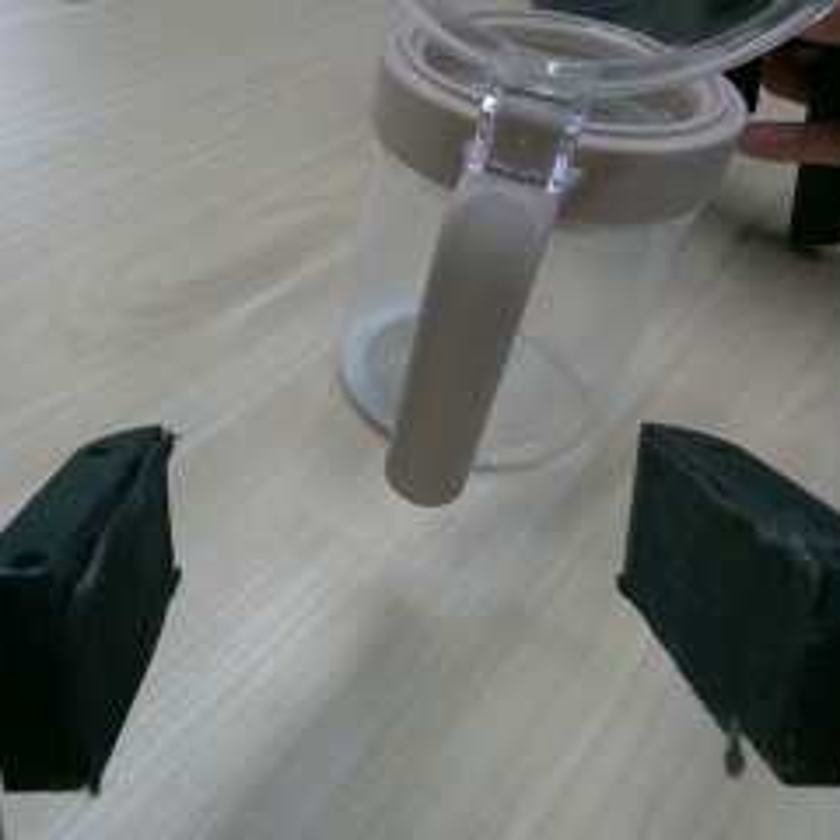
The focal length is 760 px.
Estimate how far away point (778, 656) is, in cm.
7.2
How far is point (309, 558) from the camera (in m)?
0.177
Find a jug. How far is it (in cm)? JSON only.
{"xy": [561, 117], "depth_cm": 12.4}
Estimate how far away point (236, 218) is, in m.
0.280
